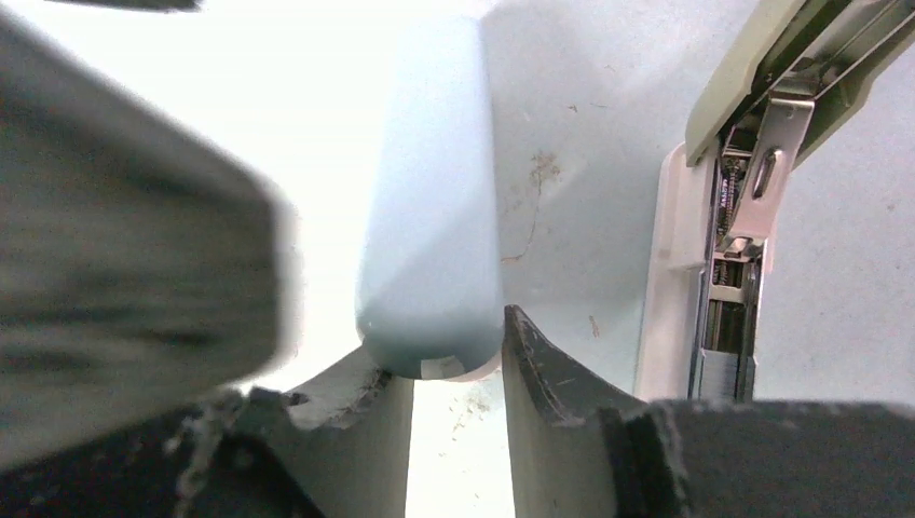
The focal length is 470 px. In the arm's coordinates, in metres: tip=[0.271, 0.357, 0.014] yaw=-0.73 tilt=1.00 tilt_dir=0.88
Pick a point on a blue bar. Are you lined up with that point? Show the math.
Blue bar: pixel (432, 216)
Going straight down, the gripper lands at: (459, 315)
Gap right in the picture: about 0.000 m
Gap up in the picture: about 0.021 m
Picture right, in the arm's axes = (cos(yaw), sin(yaw)) = (cos(-0.73), sin(-0.73)) = (0.745, -0.667)
Picture up, in the arm's axes = (-sin(yaw), cos(yaw)) = (0.667, 0.745)
Move = gap right * picture right + gap up * picture up = 0.000 * (0.745, -0.667) + 0.021 * (0.667, 0.745) = (0.014, 0.016) m
Goal = tip + move = (0.271, 0.357) + (0.014, 0.016) = (0.285, 0.373) m
Distance to move = sqrt(0.014^2 + 0.016^2) = 0.021 m
Lined up (within 0.02 m)? 0.021 >= 0.02, so no
